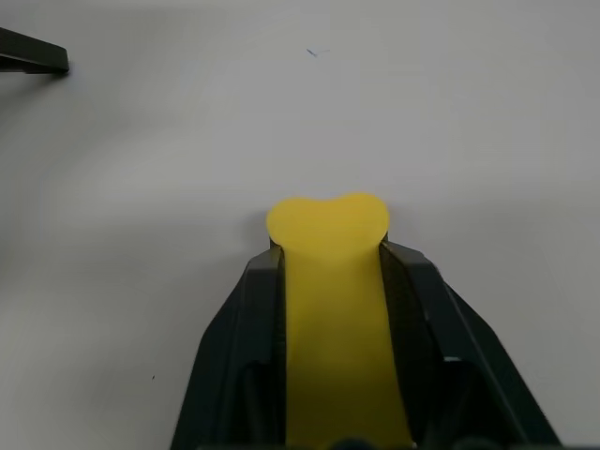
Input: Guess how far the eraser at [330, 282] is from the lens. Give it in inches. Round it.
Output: 4 inches
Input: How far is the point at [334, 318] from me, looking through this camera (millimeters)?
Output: 89 millimeters
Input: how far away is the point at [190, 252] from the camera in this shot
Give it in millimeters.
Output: 115 millimeters
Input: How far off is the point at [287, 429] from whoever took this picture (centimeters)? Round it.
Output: 7 centimeters
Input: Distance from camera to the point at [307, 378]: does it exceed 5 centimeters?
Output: Yes
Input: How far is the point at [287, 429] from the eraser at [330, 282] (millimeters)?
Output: 35 millimeters
